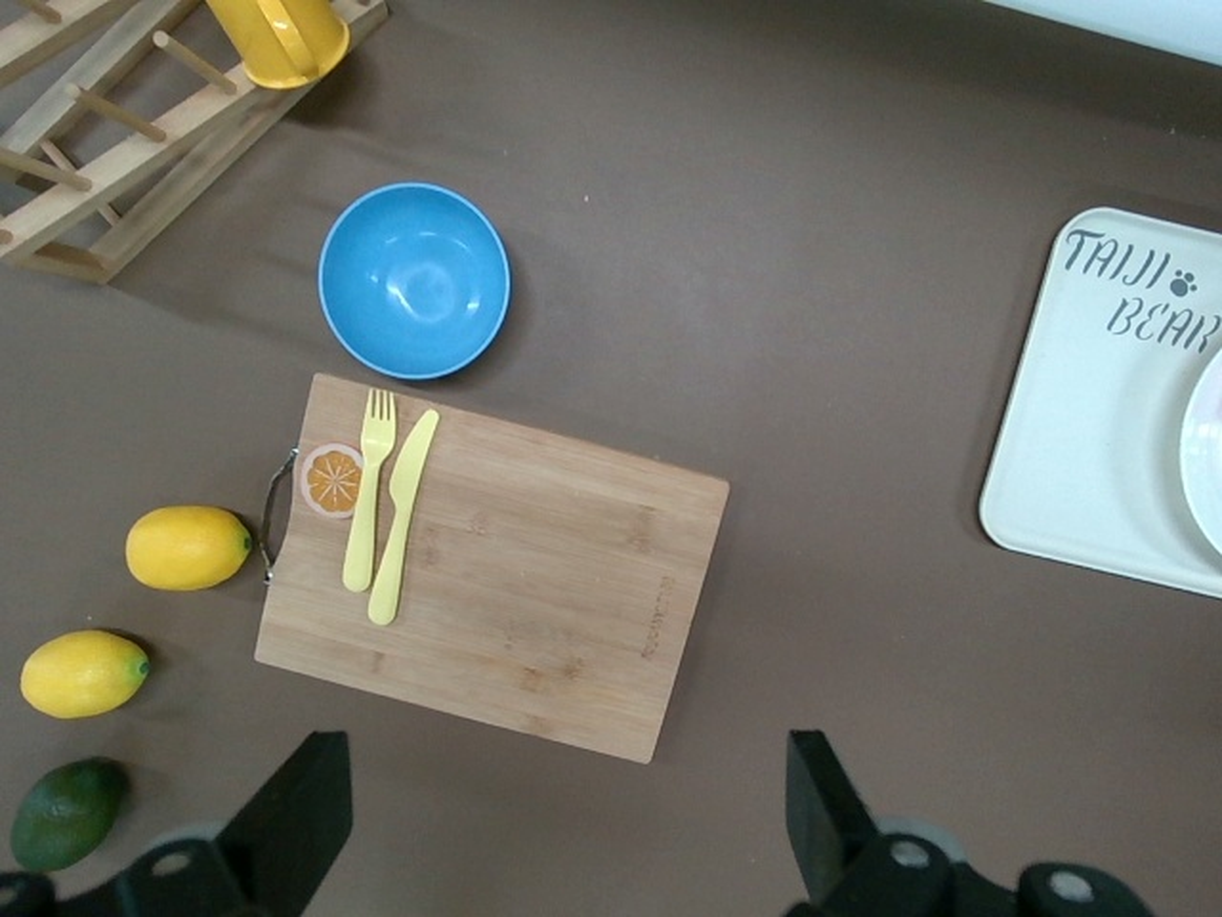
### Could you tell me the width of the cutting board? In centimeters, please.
32.4 cm

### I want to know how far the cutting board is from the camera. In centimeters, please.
57.9 cm

